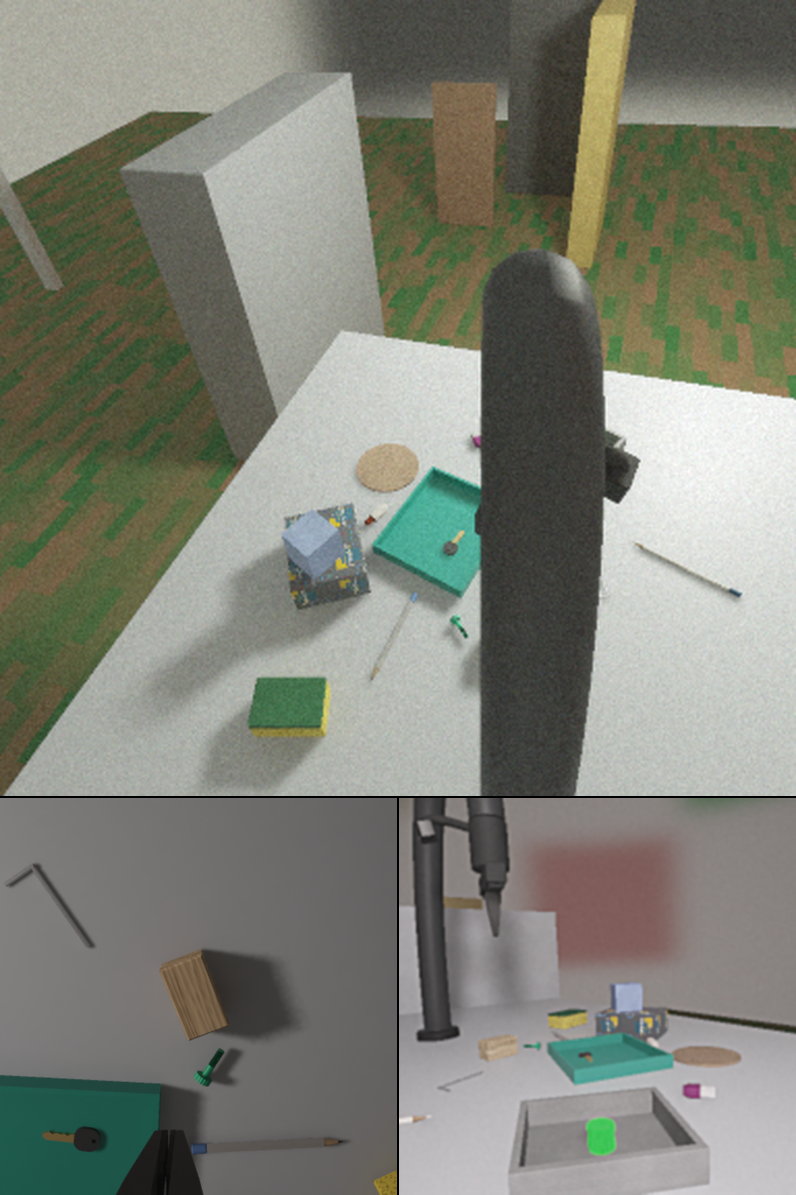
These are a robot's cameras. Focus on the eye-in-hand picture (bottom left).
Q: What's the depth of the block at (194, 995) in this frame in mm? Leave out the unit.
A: 326
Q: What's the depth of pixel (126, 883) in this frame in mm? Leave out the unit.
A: 340
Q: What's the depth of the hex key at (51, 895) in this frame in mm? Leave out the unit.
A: 339
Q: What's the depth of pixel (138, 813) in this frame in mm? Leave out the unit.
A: 329
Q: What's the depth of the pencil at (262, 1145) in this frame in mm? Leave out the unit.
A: 380
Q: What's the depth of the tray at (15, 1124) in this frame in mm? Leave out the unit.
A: 380
